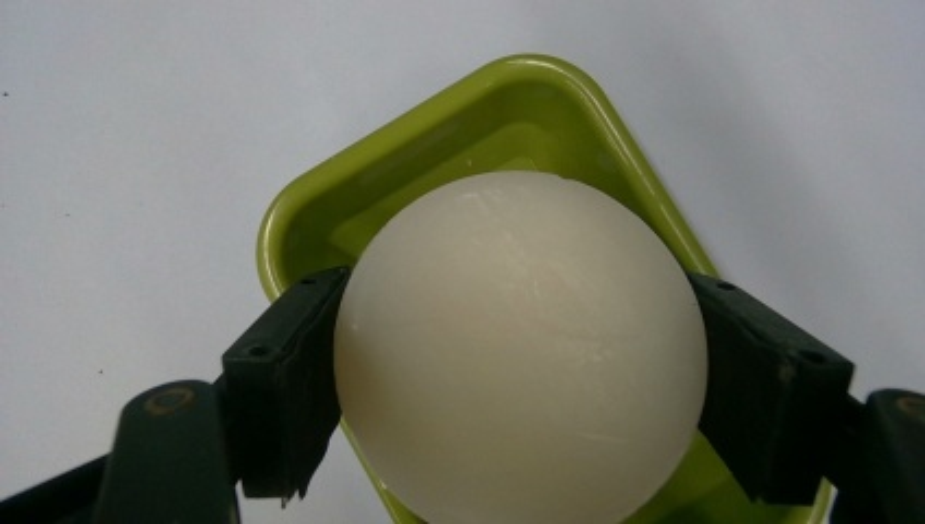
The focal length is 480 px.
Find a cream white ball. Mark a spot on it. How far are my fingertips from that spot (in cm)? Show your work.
Where the fingertips would meet: at (499, 289), depth ~ 11.2 cm
Cream white ball: at (522, 343), depth ~ 6.8 cm
Forward = object depth - fingertip depth = 6.8 - 11.2 = -4.4 cm
Right of the fingertips ~ 0.0 cm
Down from the fingertips ~ 0.5 cm
Distance = sqrt(forward**2 + right**2 + down**2) = sqrt((-4.4)**2 + 0.0**2 + 0.5**2) = 4.4 cm
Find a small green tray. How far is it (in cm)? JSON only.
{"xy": [524, 116], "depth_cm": 12.6}
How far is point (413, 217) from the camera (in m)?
0.079
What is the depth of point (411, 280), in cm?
7.4
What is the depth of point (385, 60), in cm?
15.0
